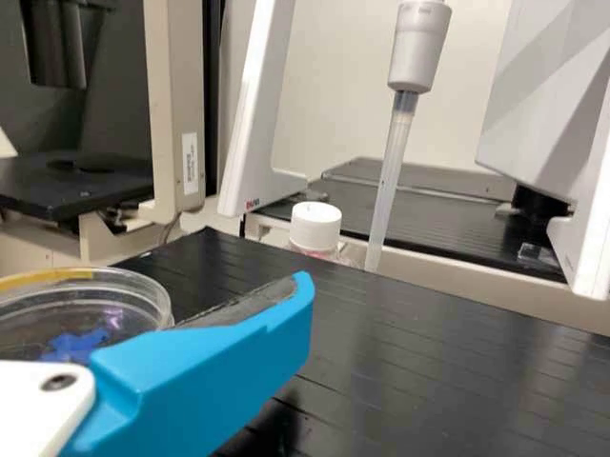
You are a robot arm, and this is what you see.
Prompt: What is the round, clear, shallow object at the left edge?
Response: A petri dish

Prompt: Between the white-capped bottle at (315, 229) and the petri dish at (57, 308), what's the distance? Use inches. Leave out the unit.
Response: 7.0

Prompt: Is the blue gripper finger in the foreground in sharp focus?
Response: No, the blue finger looks soft and slightly blurry.

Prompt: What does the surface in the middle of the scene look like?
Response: It is a dark, shiny black surface with thin lines across it.

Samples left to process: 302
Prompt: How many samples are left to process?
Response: 302 samples

